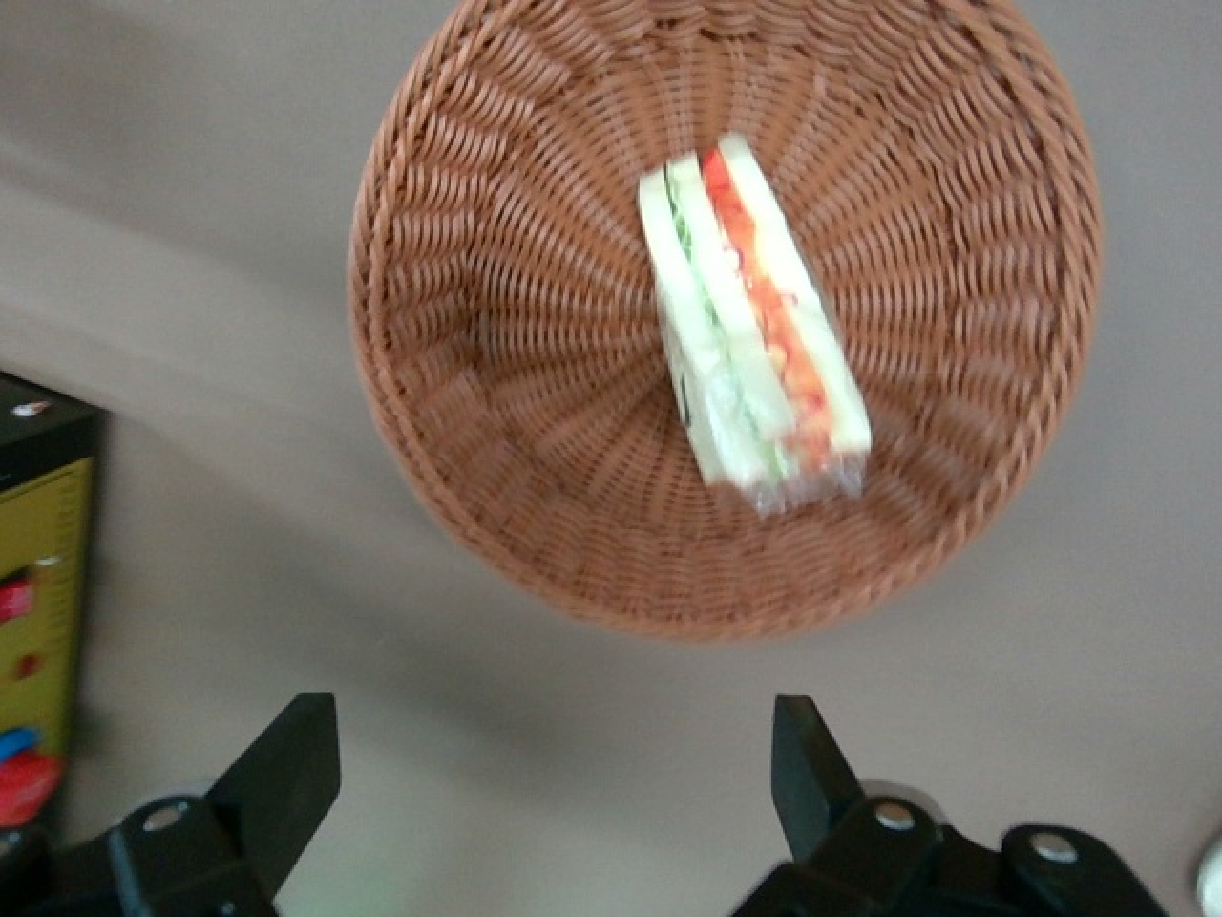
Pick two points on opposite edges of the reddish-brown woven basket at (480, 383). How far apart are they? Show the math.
Real size ≈ 29.3 cm
Opposite edges: (354, 319), (1093, 319)
Apparent size = 1093 - 354 = 739 px
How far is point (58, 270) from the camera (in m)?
0.371
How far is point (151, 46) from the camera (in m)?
0.332
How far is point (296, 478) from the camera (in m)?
0.398
